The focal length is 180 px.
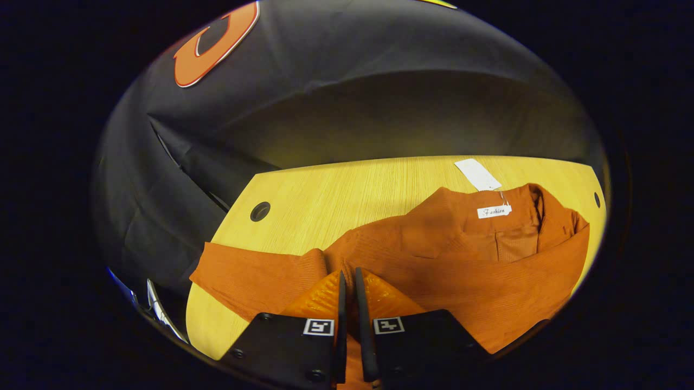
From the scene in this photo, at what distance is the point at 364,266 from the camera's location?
0.582 ft

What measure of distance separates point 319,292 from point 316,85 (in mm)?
274

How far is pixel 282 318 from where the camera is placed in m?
0.062

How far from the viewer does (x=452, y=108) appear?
0.193 m

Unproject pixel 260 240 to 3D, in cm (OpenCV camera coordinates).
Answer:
(-16.1, 8.6, 28.6)

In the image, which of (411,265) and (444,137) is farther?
(444,137)

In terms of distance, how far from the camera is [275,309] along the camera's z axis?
173mm

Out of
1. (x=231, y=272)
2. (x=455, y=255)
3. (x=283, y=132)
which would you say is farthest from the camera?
(x=283, y=132)

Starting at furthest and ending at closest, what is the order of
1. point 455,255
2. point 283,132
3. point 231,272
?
point 283,132 → point 231,272 → point 455,255

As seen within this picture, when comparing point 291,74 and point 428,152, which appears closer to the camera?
point 291,74

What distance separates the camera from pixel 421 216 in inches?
7.93

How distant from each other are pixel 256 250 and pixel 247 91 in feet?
1.018

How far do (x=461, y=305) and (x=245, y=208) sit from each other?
0.443 m

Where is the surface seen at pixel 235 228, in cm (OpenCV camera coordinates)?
(-25.2, 7.5, 32.9)

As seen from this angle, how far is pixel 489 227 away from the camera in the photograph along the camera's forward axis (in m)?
0.158

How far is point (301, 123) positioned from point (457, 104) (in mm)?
260

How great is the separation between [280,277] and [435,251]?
204 millimetres

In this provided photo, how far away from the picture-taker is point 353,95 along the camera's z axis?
0.210 m

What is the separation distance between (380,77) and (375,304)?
27.0cm

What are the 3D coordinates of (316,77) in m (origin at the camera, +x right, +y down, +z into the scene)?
(-0.044, -0.192, 0.184)

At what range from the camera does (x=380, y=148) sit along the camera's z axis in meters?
0.311

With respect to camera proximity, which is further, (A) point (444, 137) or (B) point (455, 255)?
(A) point (444, 137)

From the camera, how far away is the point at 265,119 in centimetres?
25.3
